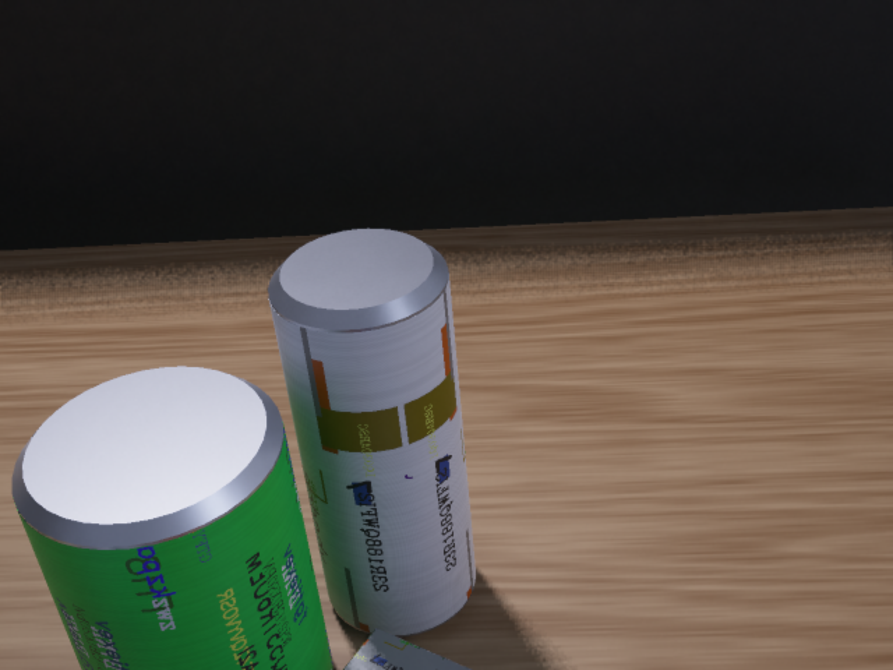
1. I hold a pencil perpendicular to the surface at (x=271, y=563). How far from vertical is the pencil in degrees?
90
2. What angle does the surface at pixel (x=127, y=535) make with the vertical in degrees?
45
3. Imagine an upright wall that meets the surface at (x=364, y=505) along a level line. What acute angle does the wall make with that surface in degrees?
0
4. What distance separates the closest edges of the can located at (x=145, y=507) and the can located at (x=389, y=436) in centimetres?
0.9
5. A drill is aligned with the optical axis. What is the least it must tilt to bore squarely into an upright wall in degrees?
35
